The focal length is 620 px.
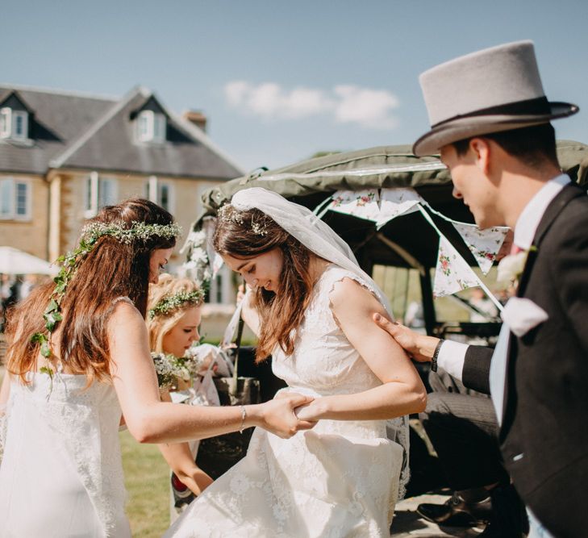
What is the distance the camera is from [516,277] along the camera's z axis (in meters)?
1.54

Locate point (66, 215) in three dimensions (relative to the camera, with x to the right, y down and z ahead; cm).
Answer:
(-938, -220, 2561)

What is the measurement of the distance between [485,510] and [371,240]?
284 centimetres

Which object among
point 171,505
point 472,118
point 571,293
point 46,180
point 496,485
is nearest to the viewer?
point 571,293

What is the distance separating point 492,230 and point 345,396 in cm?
202

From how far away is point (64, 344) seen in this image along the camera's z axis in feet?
7.66

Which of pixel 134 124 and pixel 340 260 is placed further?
pixel 134 124

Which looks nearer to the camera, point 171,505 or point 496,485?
point 496,485

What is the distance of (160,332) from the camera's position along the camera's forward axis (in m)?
4.09

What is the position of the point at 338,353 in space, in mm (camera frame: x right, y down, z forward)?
(187, 356, 2611)

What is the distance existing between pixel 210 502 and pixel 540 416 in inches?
58.5

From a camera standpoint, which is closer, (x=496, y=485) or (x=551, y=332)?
(x=551, y=332)

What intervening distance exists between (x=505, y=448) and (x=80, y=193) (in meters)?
26.0

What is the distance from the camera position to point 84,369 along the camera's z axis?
232 cm

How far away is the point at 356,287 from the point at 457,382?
2.09 m

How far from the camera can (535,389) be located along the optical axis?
58.6 inches

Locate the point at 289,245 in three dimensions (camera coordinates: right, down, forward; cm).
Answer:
(-2, -11, 285)

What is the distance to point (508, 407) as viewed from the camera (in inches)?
61.4

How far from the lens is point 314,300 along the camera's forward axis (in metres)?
2.73

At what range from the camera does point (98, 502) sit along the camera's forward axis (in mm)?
2328

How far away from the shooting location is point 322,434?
102 inches

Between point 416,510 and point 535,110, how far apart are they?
318 cm

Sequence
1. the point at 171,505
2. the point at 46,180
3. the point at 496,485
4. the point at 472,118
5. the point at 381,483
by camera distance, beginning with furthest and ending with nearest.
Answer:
the point at 46,180 > the point at 171,505 > the point at 496,485 > the point at 381,483 > the point at 472,118
